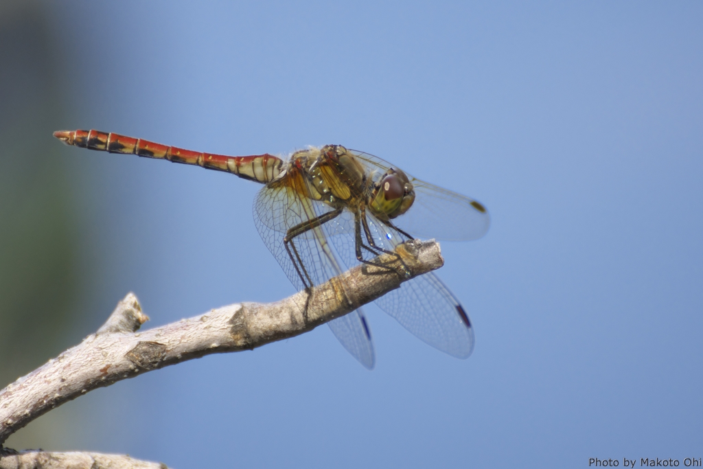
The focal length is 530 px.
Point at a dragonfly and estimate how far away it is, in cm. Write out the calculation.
Position in the image: (342, 229)
Edges: (53, 134), (468, 316)
Size in pixels = sqrt((468 - 53)^2 + (316 - 134)^2) = 453 px
Real size: about 4.5 cm
Distance from the camera = focal length * real size / size in pixels = 530 * 4.5 / 453 = 5.3 cm
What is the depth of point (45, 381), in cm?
4.0
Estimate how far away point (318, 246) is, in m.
0.051
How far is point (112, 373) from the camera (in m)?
0.040
